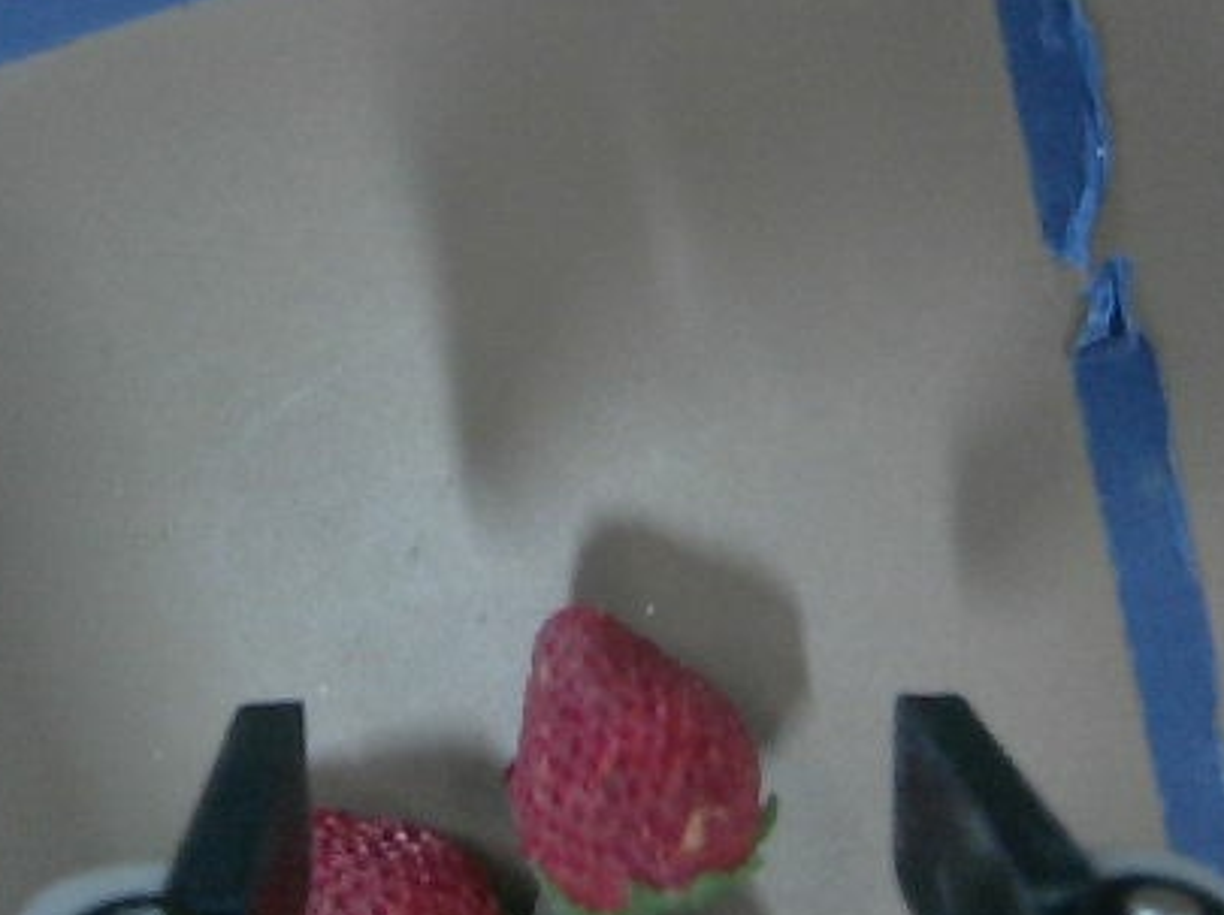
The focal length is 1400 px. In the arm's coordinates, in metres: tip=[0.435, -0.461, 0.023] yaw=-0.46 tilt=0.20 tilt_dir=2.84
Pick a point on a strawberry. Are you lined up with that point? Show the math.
Strawberry: at (639, 771)
Spot straight below the gripper: (601, 748)
Gap right in the image ≈ 0.004 m
Gap up in the image ≈ -0.002 m
Image right, in the arm's axes = (cos(yaw), sin(yaw)) = (cos(-0.46), sin(-0.46)) = (0.896, -0.444)
Image up, in the arm's axes = (-sin(yaw), cos(yaw)) = (0.444, 0.896)
Move = gap right × image right + gap up × image up = 0.004 × (0.896, -0.444) + (-0.002) × (0.444, 0.896) = (0.003, -0.004) m
Target = tip + move = (0.435, -0.461) + (0.003, -0.004) = (0.438, -0.465) m
Distance to move = √(0.003² + (-0.004)²) = 0.005 m
Lined up (within 0.02 m)? 0.005 < 0.02, so yes
